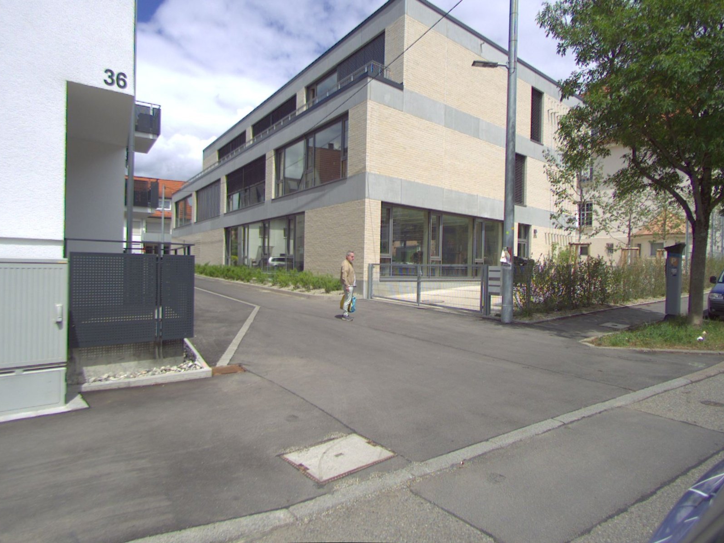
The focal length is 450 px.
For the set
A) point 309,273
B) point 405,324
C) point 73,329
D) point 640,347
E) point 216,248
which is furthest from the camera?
point 216,248

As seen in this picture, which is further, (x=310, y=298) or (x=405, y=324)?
(x=310, y=298)

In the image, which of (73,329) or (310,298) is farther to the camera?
(310,298)

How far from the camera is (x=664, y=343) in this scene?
27.6 ft

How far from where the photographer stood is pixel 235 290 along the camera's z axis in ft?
64.2

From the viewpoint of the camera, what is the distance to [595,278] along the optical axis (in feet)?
45.2

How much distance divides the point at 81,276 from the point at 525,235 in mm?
23895

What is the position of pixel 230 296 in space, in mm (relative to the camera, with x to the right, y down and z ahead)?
(-5052, 908, 16978)

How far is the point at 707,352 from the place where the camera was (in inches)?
309

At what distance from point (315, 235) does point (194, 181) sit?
74.8 ft

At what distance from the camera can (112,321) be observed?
4.96 meters

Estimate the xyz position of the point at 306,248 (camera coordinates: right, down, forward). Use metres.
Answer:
(-2.60, -1.04, 20.55)

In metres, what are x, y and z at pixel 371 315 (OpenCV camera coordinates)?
(0.24, 1.11, 11.97)

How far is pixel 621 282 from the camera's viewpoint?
50.4 feet

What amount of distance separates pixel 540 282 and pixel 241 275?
1637cm

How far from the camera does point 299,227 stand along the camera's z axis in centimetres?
2208

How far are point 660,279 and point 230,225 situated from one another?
24018 mm

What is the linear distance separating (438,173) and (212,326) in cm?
1285

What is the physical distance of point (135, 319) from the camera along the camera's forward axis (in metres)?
5.19

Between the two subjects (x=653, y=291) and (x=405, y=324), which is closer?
(x=405, y=324)

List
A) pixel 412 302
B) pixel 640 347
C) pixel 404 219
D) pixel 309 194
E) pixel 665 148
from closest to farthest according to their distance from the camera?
pixel 640 347, pixel 665 148, pixel 412 302, pixel 309 194, pixel 404 219

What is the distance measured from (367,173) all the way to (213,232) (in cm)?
1980

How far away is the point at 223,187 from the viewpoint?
102ft
